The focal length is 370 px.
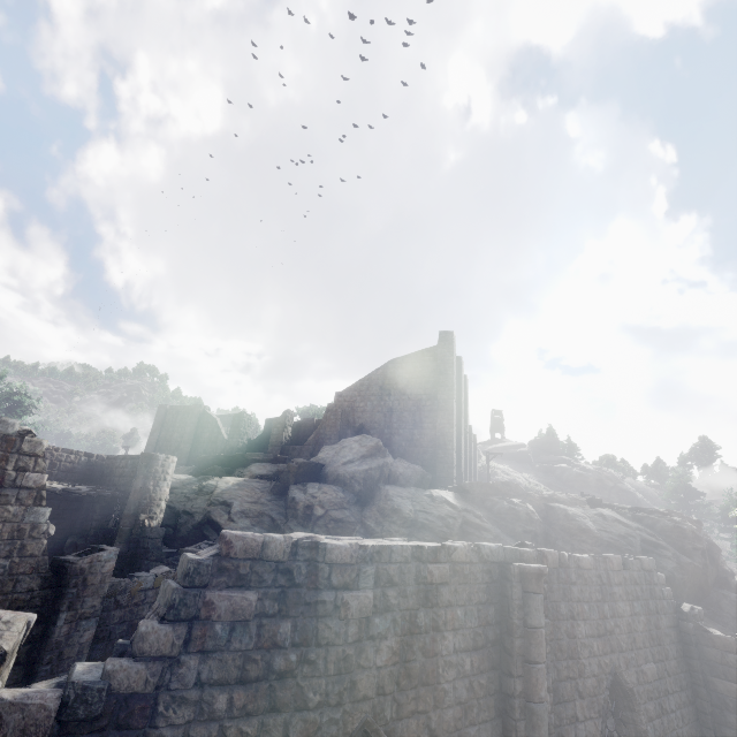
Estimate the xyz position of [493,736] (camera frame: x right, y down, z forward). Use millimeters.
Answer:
(2563, 7547, 7559)

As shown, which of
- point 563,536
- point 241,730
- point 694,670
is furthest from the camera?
point 563,536

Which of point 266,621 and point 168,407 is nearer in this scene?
point 266,621

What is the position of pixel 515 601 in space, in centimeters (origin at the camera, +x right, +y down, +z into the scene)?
(334, 530, 838)

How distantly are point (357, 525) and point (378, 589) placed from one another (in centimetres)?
1324

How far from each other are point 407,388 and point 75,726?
89.1ft

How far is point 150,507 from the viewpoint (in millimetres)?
18984

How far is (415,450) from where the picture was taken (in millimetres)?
28344

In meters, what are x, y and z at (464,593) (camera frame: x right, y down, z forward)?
(2.11, 4.94, 8.09)

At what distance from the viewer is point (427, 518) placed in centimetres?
1920

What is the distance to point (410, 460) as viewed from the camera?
28.2 m

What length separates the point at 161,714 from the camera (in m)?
4.88

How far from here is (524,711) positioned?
25.4 feet

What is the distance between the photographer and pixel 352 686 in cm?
623

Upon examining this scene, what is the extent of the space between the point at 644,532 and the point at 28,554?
2889cm

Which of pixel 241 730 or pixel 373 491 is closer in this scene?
pixel 241 730

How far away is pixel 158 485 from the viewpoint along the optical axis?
19.5m

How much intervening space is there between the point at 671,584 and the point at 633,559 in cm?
1124

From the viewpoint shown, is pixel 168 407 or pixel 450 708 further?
pixel 168 407

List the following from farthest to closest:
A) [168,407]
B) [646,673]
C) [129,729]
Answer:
[168,407], [646,673], [129,729]

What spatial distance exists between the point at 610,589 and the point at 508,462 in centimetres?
7298

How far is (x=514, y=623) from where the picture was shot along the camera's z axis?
8211 mm

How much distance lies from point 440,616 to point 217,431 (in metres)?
32.1
